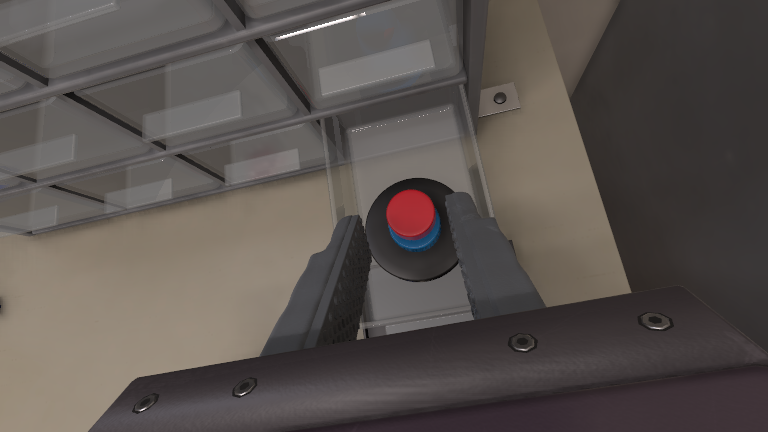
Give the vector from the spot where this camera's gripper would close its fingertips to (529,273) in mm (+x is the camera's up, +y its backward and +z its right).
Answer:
(-33, -75, 87)

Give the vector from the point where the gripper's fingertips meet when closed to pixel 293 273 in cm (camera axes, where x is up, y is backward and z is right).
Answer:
(-3.8, -10.6, -7.9)

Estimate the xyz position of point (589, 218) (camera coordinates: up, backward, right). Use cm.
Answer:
(-0.2, -26.1, 13.8)

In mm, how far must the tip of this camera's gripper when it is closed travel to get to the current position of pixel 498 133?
142

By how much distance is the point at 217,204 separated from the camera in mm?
318

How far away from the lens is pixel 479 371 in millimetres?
61

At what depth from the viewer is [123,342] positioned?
30.5 centimetres

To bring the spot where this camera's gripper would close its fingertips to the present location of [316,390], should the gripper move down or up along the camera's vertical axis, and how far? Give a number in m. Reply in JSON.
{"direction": "down", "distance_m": 0.024}

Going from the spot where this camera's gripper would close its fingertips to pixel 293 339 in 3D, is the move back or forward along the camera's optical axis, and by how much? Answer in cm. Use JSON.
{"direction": "back", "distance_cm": 8.5}

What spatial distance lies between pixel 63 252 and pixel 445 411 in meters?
0.40

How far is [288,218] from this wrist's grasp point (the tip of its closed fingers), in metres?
0.15

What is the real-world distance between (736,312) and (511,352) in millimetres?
451

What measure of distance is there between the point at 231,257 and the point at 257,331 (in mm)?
62

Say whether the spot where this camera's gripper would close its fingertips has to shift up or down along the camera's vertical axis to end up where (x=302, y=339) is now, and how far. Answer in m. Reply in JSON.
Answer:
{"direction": "down", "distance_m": 0.026}

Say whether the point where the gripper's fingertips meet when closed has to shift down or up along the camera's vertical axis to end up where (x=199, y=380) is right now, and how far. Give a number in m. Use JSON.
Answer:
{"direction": "down", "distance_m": 0.027}

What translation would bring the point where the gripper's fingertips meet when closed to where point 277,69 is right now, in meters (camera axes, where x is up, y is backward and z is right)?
(0.077, -0.003, -0.063)

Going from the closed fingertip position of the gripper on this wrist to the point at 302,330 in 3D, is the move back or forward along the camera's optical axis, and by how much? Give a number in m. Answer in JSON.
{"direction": "back", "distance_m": 0.083}

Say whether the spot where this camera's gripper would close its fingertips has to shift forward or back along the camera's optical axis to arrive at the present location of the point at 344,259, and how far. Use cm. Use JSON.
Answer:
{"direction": "back", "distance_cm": 4.5}

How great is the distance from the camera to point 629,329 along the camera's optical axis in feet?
0.20

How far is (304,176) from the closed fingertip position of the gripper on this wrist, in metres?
0.15
